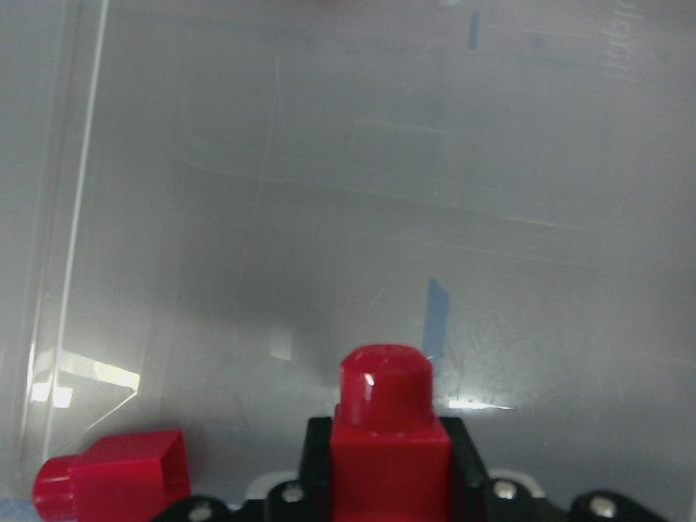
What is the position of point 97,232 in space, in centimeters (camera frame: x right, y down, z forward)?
(-11.5, -1.3, 22.7)

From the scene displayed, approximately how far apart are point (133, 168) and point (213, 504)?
167 mm

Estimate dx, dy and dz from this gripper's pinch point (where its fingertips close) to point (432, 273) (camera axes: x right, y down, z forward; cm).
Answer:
(2.5, -5.3, 7.1)

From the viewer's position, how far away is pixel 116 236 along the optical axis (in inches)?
8.96

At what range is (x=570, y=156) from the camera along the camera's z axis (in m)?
0.232

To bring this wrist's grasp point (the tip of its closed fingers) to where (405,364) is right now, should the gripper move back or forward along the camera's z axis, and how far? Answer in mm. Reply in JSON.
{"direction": "back", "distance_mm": 22}

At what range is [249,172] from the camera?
22.8cm

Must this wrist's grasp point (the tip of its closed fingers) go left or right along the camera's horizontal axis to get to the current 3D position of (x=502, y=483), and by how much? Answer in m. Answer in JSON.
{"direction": "right", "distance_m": 0.022}

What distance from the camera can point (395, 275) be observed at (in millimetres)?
231

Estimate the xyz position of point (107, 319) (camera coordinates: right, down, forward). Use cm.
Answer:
(-11.2, 2.7, 22.9)

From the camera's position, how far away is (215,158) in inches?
8.96

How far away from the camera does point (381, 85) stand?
0.228 meters

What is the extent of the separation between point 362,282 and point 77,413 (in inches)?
5.64

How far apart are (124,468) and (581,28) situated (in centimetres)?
27.2

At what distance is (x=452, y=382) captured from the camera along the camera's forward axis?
0.766 feet

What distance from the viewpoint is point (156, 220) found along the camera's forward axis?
228mm

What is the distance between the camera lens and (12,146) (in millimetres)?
225

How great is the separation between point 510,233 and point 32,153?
0.722 feet

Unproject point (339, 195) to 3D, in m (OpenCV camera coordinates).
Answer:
(-0.006, -0.030, 0.230)

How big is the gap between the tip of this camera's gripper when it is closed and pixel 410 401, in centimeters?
3.3

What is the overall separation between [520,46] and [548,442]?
184mm

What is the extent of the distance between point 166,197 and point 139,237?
0.072 ft
